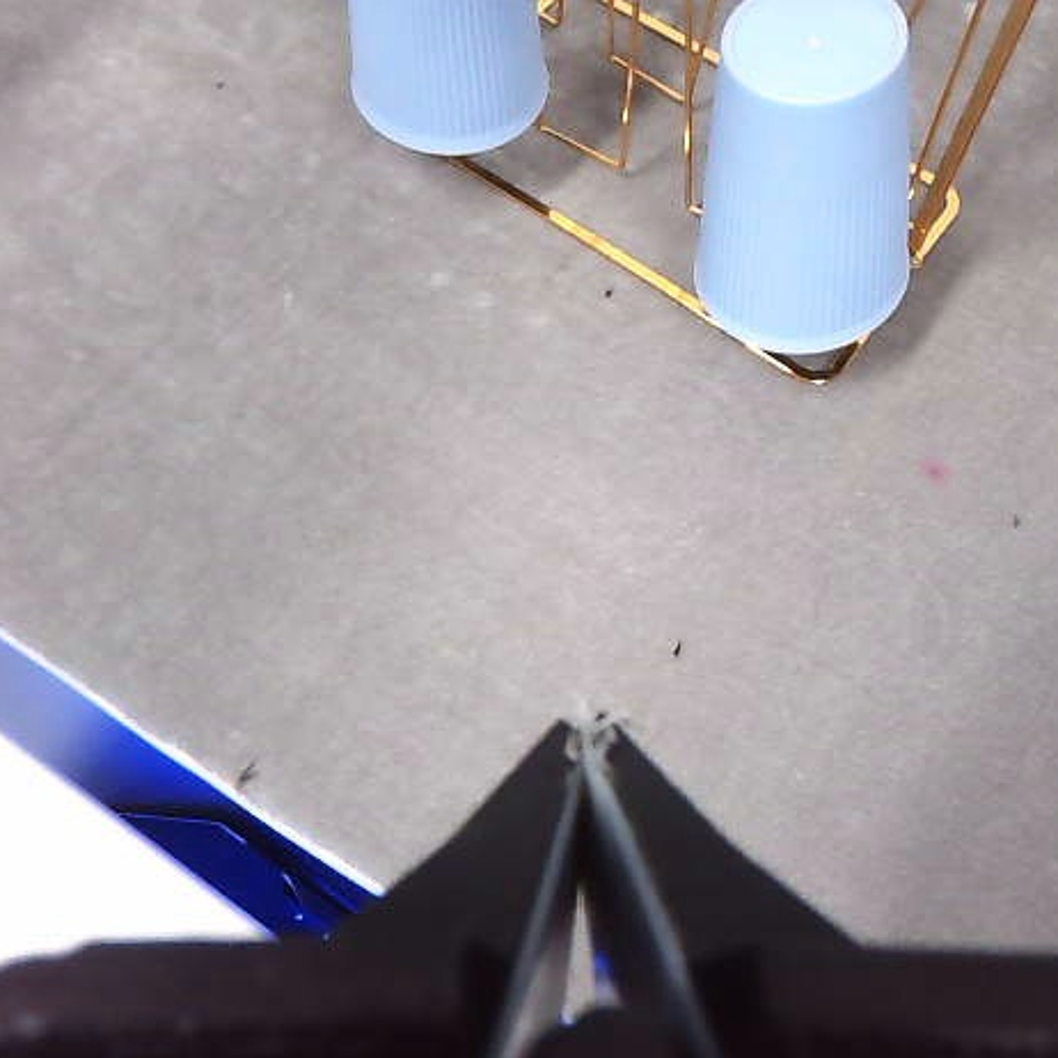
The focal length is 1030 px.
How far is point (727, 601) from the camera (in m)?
0.400
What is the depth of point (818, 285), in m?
0.365
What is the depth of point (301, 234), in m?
0.457
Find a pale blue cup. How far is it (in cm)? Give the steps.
Location: (802, 227)
Opposite edges: (706, 175), (908, 175)
Apparent size = 908 − 706 = 202 px
Physical size ≈ 6.6 cm
Depth = focal length × physical size ÷ apparent size = 1030 × 6.6 ÷ 202 = 33.7 cm
